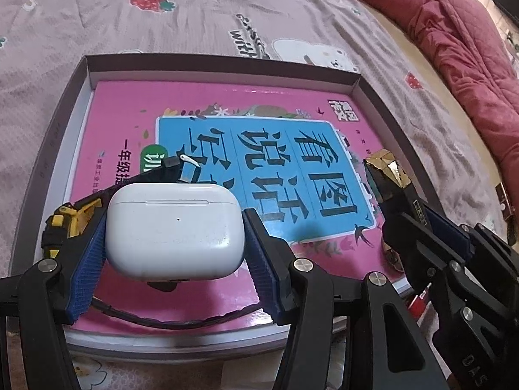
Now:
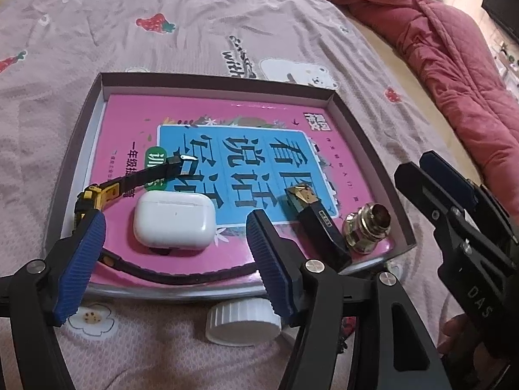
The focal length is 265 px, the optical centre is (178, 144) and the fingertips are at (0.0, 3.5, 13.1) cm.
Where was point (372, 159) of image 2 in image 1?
[406, 151]
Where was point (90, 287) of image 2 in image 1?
[76, 334]
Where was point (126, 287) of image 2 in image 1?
[121, 334]
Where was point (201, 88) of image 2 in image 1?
[208, 71]
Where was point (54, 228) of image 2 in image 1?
[22, 257]
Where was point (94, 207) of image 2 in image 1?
[68, 236]
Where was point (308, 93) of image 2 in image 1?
[331, 76]
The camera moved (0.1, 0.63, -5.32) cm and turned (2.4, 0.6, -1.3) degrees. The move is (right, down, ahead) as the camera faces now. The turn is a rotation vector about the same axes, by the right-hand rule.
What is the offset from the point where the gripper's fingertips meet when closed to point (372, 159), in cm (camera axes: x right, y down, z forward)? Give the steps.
In image 1: (406, 151)
Lens distortion: too large to triangulate
Depth by eye ≈ 23.3 cm
Right of the camera ≈ 21.3 cm
Down from the camera ≈ 1.6 cm
Offset = (right, down, depth) - fingertips = (21.3, 1.6, 23.3) - (0.0, 3.5, 13.1) = (21.3, -1.9, 10.2) cm
Between the fingers? no
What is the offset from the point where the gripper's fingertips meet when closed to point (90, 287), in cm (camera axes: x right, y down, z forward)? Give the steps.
In image 1: (76, 334)
Lens distortion: too large to triangulate
Depth by eye ≈ 13.4 cm
Right of the camera ≈ -5.2 cm
Down from the camera ≈ 8.5 cm
Offset = (right, down, depth) - fingertips = (-5.2, 8.5, 13.4) - (0.0, 3.5, 13.1) = (-5.2, 5.0, 0.3) cm
Between the fingers? no
